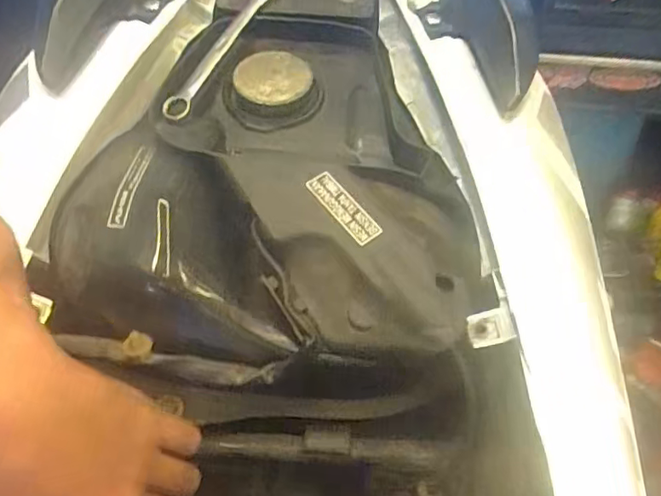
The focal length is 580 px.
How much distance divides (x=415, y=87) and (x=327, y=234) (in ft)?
0.47

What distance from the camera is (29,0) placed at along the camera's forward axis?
1.21 m

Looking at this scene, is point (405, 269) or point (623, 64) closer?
point (405, 269)

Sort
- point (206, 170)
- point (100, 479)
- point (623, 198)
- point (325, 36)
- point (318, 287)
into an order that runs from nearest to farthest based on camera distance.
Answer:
point (100, 479)
point (318, 287)
point (206, 170)
point (325, 36)
point (623, 198)

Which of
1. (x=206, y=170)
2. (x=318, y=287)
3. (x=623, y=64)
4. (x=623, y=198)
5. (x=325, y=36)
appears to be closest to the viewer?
(x=318, y=287)

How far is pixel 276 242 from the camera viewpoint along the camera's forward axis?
0.34m

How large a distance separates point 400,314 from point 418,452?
102mm

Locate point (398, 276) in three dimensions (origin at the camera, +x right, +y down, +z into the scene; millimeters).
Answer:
(38, 16, 321)

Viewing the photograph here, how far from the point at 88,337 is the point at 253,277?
0.311 feet

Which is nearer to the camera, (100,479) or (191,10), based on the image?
(100,479)

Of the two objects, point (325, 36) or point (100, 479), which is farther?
point (325, 36)

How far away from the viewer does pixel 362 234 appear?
1.085ft

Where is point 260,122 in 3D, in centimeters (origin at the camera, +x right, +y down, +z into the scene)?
(-4.8, -8.6, 39.7)

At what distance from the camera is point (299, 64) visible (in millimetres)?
412

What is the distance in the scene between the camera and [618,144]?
46.07 inches

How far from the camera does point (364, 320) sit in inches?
12.33

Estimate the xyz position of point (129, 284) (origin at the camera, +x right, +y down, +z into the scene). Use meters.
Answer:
(-0.111, 0.020, 0.320)

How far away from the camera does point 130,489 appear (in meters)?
0.27

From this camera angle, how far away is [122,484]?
0.879 feet

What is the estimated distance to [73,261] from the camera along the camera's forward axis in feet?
1.05

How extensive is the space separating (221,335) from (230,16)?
0.26m

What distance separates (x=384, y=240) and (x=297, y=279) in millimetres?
54

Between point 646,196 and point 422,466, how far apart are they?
1153 mm
